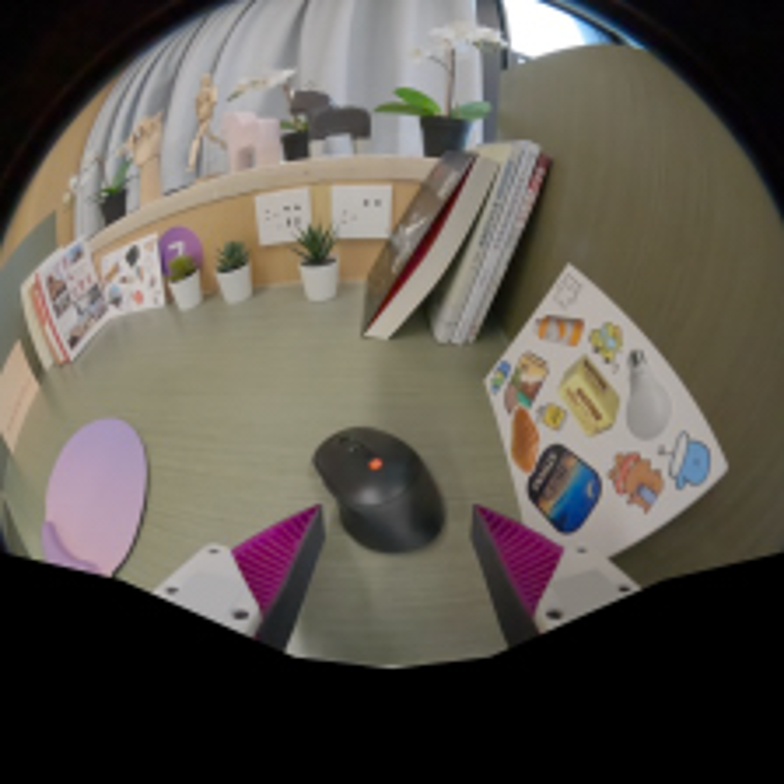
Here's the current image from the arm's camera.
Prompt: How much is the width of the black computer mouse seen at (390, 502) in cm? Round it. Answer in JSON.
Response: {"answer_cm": 6}

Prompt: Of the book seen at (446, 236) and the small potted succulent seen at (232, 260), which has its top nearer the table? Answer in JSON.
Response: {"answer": "small potted succulent"}

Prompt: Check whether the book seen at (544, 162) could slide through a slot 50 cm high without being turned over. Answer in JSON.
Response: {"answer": true}

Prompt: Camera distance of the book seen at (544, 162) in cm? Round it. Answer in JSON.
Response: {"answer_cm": 20}

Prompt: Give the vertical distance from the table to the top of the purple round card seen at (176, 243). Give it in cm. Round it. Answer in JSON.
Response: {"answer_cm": 14}

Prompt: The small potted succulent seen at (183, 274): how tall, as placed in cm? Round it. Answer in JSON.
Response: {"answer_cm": 9}

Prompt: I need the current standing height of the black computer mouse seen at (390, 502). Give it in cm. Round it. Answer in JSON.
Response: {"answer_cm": 4}

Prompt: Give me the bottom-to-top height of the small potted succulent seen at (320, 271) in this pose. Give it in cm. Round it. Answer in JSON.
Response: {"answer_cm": 10}

